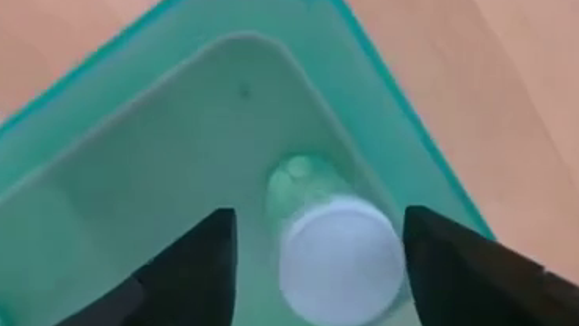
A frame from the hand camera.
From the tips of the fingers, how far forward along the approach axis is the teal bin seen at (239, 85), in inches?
Approximately 2.3 inches.
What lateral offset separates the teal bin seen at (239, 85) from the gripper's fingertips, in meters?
That's 0.023 meters left.
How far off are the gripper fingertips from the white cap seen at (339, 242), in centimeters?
Approximately 1.1 centimeters.
